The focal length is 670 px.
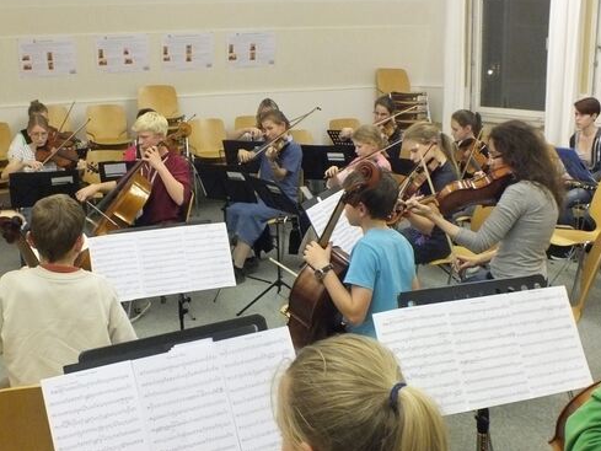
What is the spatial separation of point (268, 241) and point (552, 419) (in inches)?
107

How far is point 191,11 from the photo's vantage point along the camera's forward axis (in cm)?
757

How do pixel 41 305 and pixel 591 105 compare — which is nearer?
pixel 41 305

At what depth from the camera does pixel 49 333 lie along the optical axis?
2025mm

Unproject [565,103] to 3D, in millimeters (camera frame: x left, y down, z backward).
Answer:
(-2434, -1118, -6229)

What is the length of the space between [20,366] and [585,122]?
4.79m

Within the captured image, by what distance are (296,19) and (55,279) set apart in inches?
264

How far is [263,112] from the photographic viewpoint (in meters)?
5.18

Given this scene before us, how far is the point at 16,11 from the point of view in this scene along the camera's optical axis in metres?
6.86

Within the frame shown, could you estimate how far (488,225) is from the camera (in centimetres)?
302

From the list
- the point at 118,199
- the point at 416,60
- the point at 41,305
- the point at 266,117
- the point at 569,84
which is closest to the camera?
the point at 41,305

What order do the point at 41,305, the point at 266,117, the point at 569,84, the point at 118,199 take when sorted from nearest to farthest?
the point at 41,305, the point at 118,199, the point at 266,117, the point at 569,84

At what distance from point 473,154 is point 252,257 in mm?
1905

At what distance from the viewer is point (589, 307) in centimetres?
437

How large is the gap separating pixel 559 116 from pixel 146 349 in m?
5.64

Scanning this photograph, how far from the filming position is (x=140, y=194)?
403 cm

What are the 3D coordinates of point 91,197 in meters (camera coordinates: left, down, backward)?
(1.40, -0.19, -4.42)

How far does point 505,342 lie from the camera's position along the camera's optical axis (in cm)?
194

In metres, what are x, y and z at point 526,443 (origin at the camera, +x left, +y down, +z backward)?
(-0.96, 0.92, -2.88)

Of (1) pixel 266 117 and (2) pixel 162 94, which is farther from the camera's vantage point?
(2) pixel 162 94

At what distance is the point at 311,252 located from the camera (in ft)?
8.25

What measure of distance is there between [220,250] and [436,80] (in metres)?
6.27
